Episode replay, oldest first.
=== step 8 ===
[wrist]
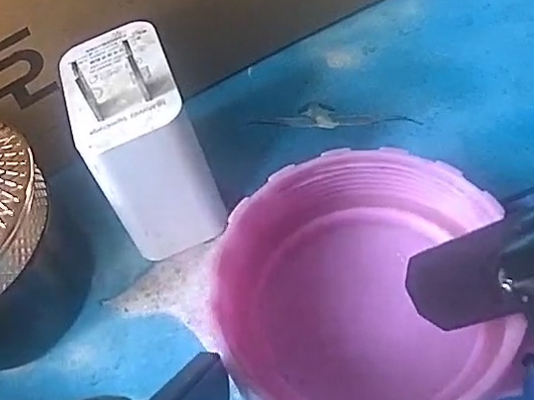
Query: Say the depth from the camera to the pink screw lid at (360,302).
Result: About 0.165 m
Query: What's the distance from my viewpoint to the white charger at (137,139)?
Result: About 0.165 m
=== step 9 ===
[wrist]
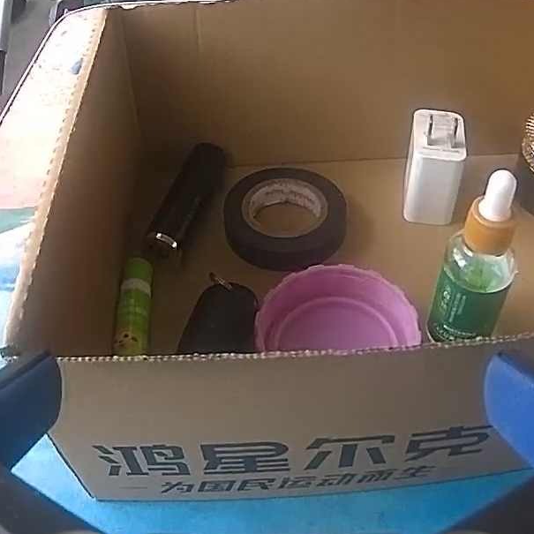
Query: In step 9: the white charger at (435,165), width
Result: About 0.030 m
